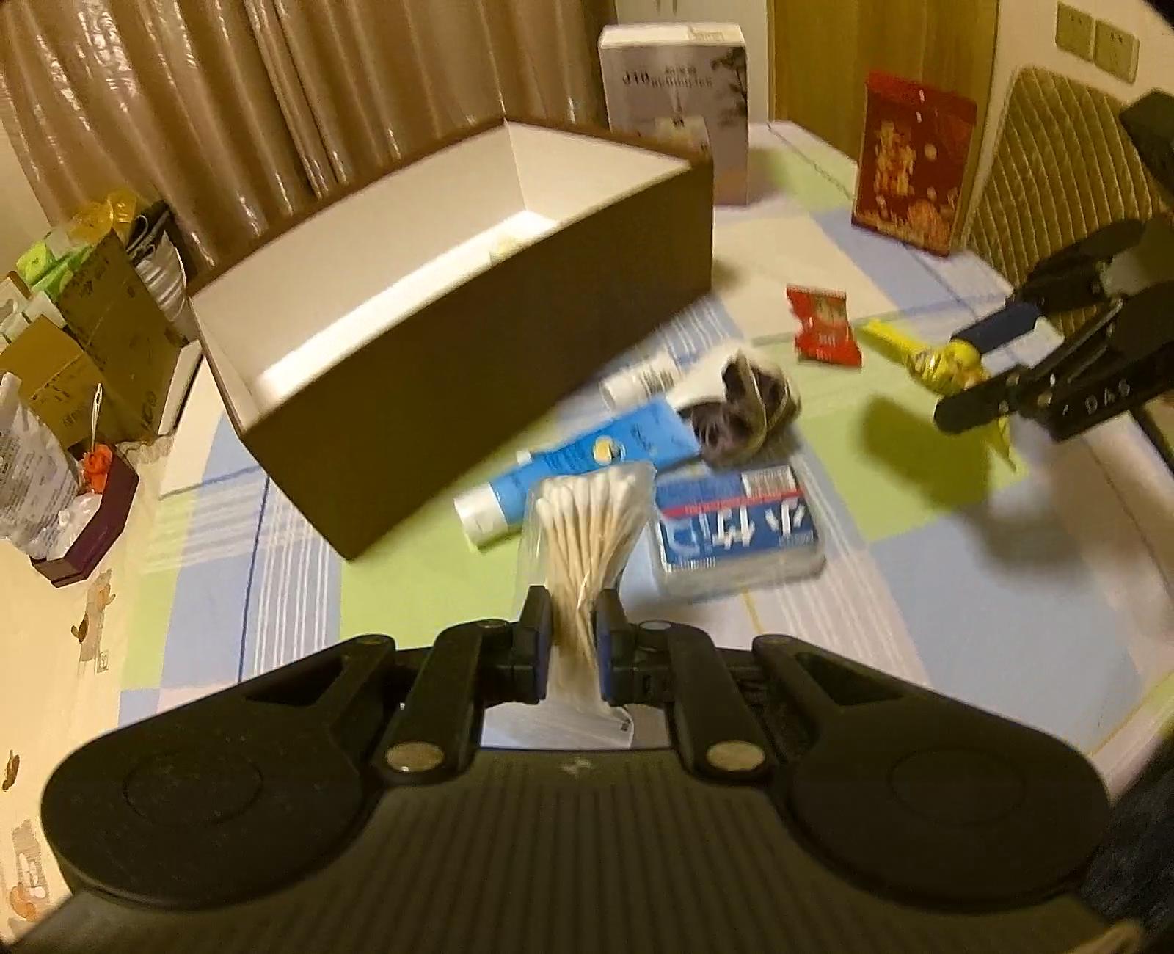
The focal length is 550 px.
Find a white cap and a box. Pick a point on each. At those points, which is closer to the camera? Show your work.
White cap: pixel (478, 508), depth ≈ 29.7 cm
Box: pixel (385, 336), depth ≈ 23.8 cm
Comparison: 23.8 < 29.7
Answer: box
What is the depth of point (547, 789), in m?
0.06
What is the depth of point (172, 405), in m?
0.94
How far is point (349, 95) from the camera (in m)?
1.14
